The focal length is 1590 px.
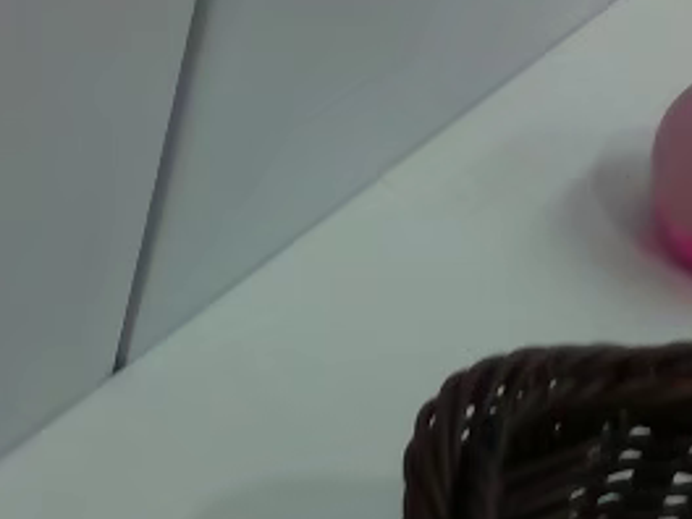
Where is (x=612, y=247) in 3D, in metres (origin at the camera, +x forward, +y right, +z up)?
(0.493, 0.079, 0.003)

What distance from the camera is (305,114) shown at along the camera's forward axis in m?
0.407

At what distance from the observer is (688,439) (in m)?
0.331

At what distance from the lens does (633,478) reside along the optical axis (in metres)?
0.337

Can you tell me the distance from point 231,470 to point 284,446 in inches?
0.66

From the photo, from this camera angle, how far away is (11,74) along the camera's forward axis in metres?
0.285

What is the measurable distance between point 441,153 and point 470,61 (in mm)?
32

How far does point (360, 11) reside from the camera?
0.397 m

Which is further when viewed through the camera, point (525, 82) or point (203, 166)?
point (525, 82)

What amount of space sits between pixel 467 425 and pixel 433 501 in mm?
21

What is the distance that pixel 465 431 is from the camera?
0.309 meters

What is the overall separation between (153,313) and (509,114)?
0.551 feet

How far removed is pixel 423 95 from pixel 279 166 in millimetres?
74

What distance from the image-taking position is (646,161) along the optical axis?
525 millimetres

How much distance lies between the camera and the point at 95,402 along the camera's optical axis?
40.5 cm

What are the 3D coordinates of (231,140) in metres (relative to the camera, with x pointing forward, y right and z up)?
(0.380, -0.027, 0.028)

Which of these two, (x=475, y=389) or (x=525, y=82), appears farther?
(x=525, y=82)

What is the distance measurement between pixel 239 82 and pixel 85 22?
74 mm

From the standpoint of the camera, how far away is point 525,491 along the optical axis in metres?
0.322

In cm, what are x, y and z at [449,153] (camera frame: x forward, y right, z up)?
(50.5, 3.2, 3.3)
